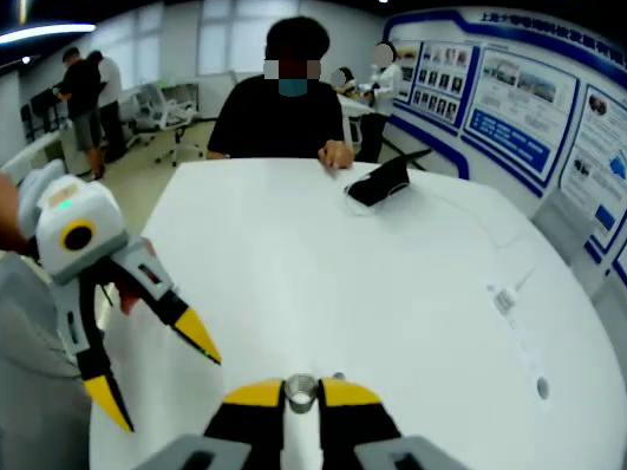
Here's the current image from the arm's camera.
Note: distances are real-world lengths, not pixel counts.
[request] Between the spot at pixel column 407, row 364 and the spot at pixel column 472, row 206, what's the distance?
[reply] around 58.4 centimetres
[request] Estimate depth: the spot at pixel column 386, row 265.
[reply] around 36.5 centimetres
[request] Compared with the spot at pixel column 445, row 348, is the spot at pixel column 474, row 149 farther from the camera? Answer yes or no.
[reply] yes
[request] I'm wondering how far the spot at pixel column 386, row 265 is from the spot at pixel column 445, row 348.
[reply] around 15.4 centimetres
